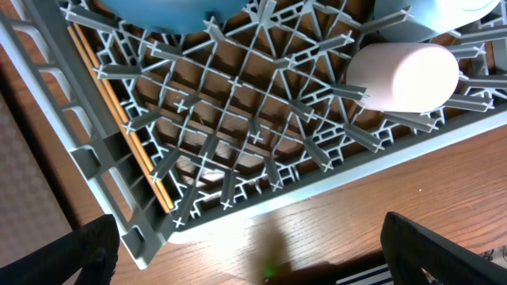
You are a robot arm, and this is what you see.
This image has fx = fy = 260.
To fit around the white cup at pixel column 407, row 72, the fingers should spread 6 cm.
The depth at the thin wooden stick at pixel column 104, row 87 is 29 cm.
A string stretched from the thin wooden stick at pixel column 104, row 87 to the white cup at pixel column 407, row 72 would measure 31 cm.
